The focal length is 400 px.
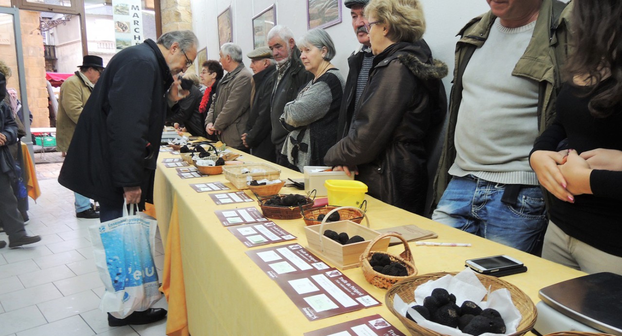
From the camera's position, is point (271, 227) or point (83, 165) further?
point (83, 165)

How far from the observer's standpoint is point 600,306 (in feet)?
2.43

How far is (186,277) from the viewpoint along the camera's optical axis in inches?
74.4

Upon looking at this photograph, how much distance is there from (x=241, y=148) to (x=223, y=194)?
217 centimetres

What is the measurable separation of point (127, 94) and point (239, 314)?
4.25ft

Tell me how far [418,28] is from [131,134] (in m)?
1.49

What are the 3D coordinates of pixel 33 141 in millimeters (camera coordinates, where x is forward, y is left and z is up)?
(8430, 5837, 558)

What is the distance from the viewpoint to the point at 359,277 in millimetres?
1081

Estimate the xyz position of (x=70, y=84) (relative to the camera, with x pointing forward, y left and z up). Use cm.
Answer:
(421, 252, 88)

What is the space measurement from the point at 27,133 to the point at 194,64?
4.10 metres

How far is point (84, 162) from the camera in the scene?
2053 mm

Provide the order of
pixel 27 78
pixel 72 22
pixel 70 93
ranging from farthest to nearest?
pixel 72 22 > pixel 27 78 > pixel 70 93

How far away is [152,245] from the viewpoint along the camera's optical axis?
2047 millimetres

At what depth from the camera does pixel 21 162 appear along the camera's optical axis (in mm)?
4027

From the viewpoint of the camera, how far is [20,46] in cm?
464

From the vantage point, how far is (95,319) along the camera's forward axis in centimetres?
236

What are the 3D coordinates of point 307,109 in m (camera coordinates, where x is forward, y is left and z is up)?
(2.66, 0.02, 0.39)

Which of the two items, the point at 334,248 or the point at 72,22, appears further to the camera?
the point at 72,22

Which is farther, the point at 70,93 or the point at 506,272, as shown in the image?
the point at 70,93

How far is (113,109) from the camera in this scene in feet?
6.30

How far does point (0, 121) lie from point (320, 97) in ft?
9.26

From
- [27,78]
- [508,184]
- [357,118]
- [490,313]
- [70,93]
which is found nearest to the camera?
[490,313]

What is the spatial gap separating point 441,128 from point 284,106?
1.22m
